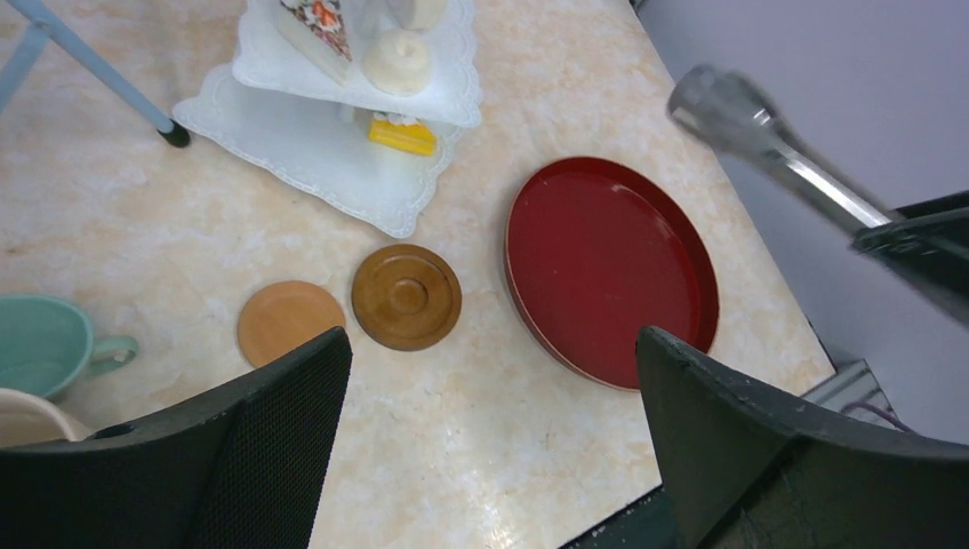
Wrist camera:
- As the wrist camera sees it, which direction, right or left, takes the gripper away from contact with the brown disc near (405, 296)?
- Right
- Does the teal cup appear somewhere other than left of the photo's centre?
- No
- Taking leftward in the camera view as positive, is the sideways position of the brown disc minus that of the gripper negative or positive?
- Positive
